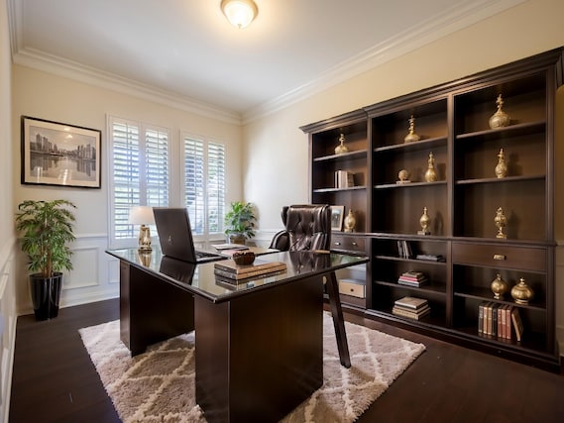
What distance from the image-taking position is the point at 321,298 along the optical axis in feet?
5.81

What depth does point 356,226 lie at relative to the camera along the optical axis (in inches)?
134

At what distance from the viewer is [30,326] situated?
2.81 meters

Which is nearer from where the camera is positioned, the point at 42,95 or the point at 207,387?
the point at 207,387

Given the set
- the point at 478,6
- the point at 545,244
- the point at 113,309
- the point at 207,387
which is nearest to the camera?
the point at 207,387

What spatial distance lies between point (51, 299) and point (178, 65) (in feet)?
9.54

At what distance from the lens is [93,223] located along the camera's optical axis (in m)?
3.64

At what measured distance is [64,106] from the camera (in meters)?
3.47

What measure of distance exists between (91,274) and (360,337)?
127 inches

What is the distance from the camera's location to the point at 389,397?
1650 mm

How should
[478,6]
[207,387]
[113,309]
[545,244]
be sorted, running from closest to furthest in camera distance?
[207,387] < [545,244] < [478,6] < [113,309]

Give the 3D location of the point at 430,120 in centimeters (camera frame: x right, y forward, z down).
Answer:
(150, 281, -92)

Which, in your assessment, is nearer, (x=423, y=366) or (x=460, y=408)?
(x=460, y=408)

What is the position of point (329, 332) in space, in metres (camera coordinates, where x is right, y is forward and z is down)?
(0.43, 2.54, 1.08)

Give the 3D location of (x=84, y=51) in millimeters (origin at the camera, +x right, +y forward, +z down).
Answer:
(-2136, 3215, -1745)

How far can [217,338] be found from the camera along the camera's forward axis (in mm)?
1355

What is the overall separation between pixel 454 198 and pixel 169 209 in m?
2.23

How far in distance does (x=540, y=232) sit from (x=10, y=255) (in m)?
4.21

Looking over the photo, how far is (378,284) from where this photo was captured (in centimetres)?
297

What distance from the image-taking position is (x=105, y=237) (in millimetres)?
3706

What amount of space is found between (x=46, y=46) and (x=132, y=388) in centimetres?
350

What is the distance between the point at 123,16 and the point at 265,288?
2853 mm

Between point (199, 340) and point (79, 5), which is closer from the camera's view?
point (199, 340)
